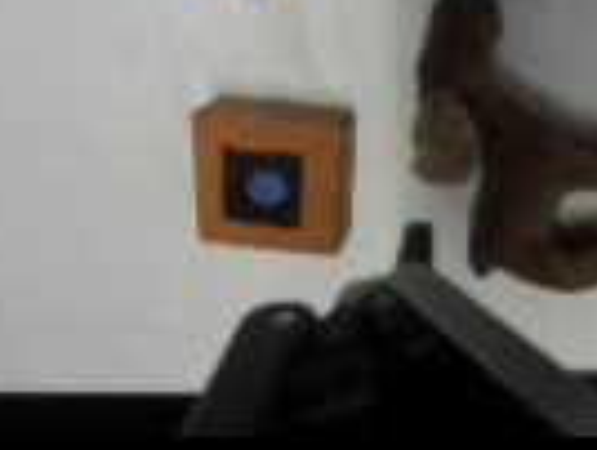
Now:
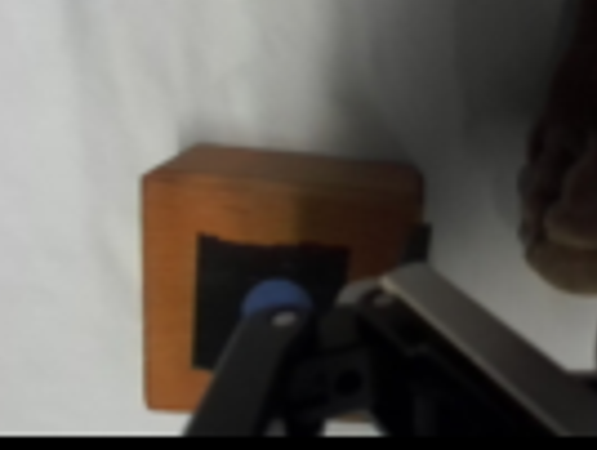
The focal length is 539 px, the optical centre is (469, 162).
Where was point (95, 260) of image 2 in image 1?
[169, 161]
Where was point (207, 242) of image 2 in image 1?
[227, 149]
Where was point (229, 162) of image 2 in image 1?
[239, 106]
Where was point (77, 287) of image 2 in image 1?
[160, 176]
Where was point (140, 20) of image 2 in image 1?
[188, 23]
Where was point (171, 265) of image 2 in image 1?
[210, 161]
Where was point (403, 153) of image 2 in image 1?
[342, 102]
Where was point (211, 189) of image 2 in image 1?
[229, 120]
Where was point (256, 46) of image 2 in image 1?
[253, 38]
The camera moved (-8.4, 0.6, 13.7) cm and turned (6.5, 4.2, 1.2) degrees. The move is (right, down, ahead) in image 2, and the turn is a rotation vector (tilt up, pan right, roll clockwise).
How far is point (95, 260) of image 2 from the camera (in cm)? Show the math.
Match in image 1: (169, 161)
Lens distortion: small
Without the rotation = (169, 161) rotated by (-6.5, -4.2, -1.2) degrees = (113, 231)
Disparity in y = 231 − 260 = -29 px
Pixels from centre = 231 − 162 = 69 px
Depth = (focal length × move down − pixels from centre × move ahead) ÷ disparity = (539 × 0.6 − 69 × 13.7) ÷ (-29) = (323.4 − 945.3) ÷ (-29) = -621.9 ÷ (-29) = 21.4 cm
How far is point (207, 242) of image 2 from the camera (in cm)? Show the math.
Match in image 1: (227, 149)
Lens distortion: small
Without the rotation = (227, 149) rotated by (-6.5, -4.2, -1.2) degrees = (177, 217)
Disparity in x = 177 − 207 = -30 px
Pixels from centre = 177 − 469 = -292 px
Depth = (focal length × move right − pixels from centre × move ahead) ÷ disparity = (539 × (-8.4) − (-292) × 13.7) ÷ (-30) = (-4527.6 − (-4000.4)) ÷ (-30) = -527.2 ÷ (-30) = 17.6 cm
